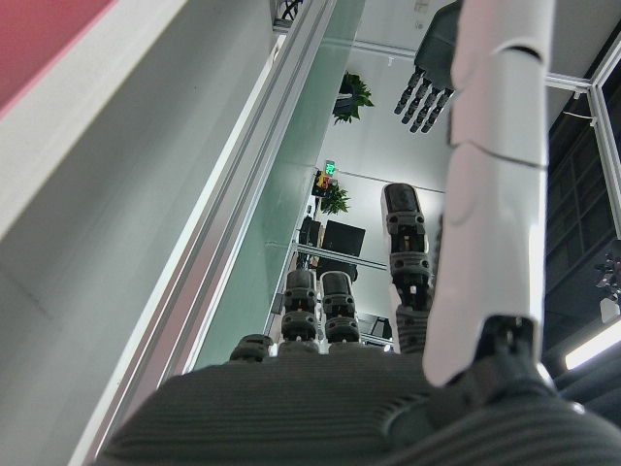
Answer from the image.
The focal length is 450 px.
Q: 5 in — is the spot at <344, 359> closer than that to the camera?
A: Yep.
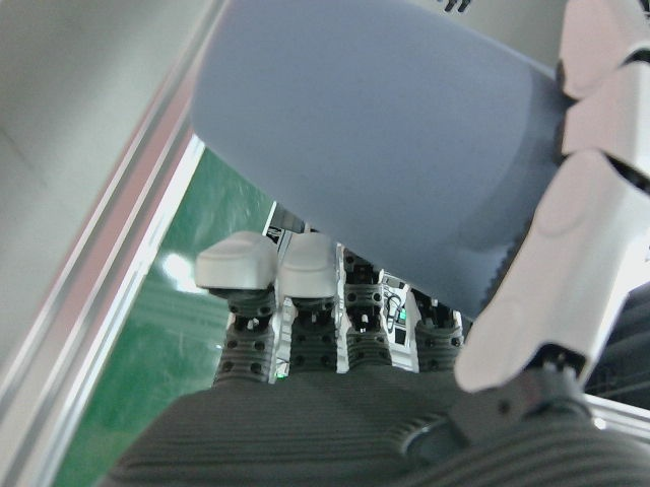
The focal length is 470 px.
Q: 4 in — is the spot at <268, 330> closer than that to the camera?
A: Nope.
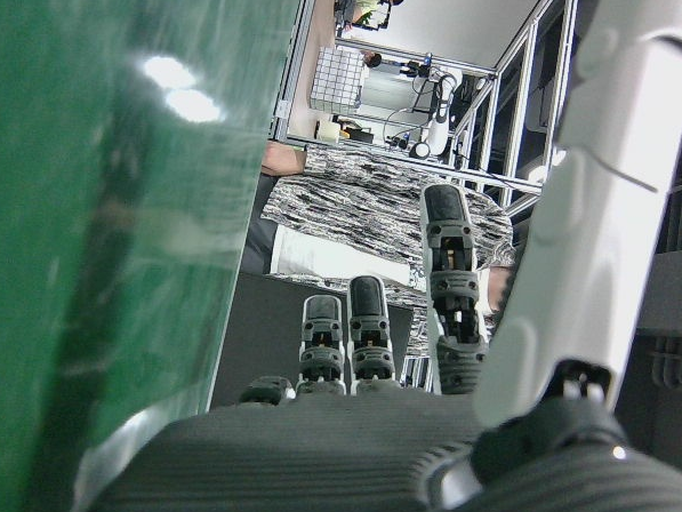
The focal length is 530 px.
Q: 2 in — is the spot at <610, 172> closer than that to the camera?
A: Nope.
